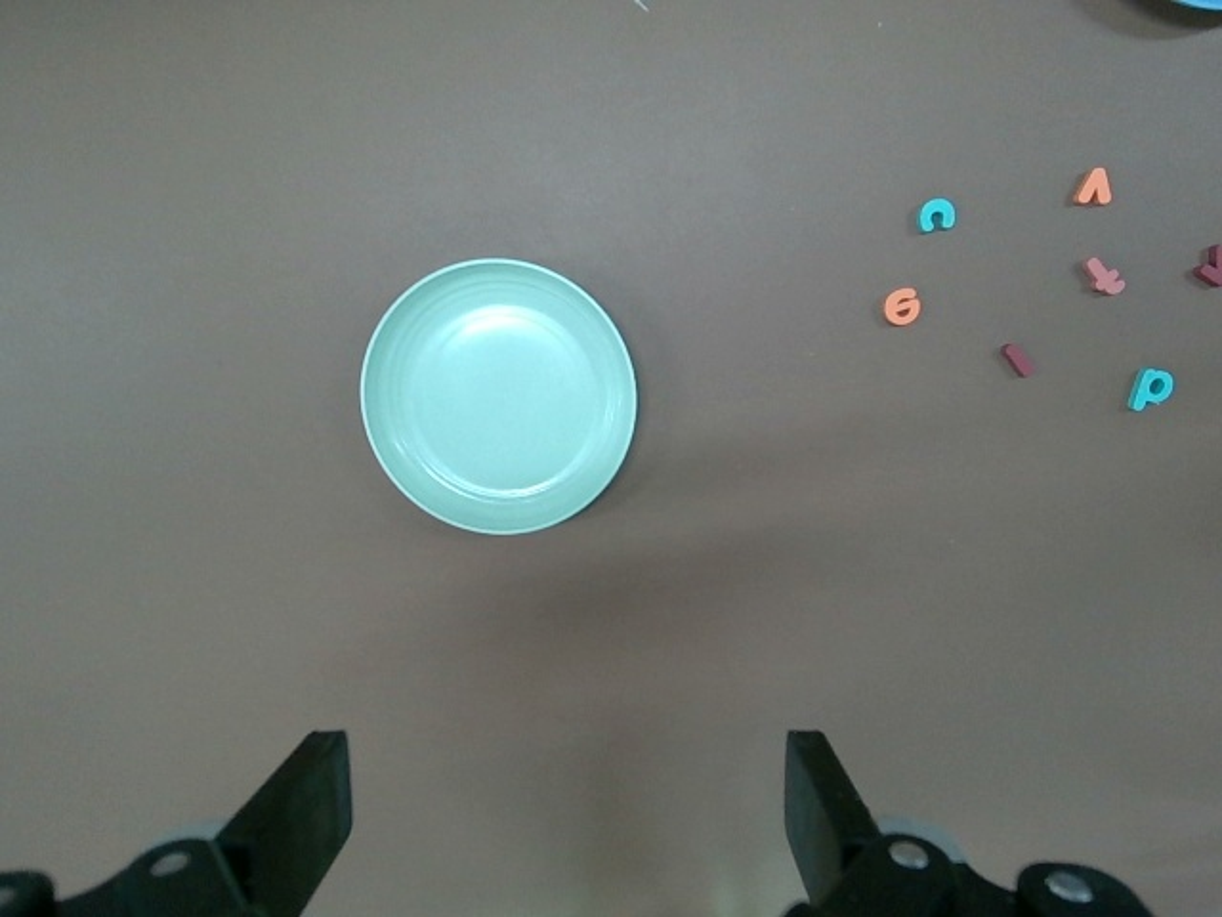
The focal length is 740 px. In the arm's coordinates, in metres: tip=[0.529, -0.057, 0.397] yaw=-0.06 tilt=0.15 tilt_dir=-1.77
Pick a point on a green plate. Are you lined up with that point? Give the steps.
Green plate: at (499, 386)
Going straight down, the gripper lands at: (613, 426)
Gap right in the picture ~ -0.083 m
Gap up in the picture ~ 0.030 m
Picture right, in the arm's axes = (cos(yaw), sin(yaw)) = (cos(-0.06), sin(-0.06)) = (0.998, -0.060)
Picture up, in the arm's axes = (-sin(yaw), cos(yaw)) = (0.060, 0.998)
Move = gap right * picture right + gap up * picture up = -0.083 * (0.998, -0.060) + 0.030 * (0.060, 0.998) = (-0.081, 0.035) m
Target = tip + move = (0.529, -0.057) + (-0.081, 0.035) = (0.448, -0.022) m
Distance to move = sqrt((-0.081)**2 + 0.035**2) = 0.088 m
Lined up (within 0.02 m)? 0.088 >= 0.02, so no
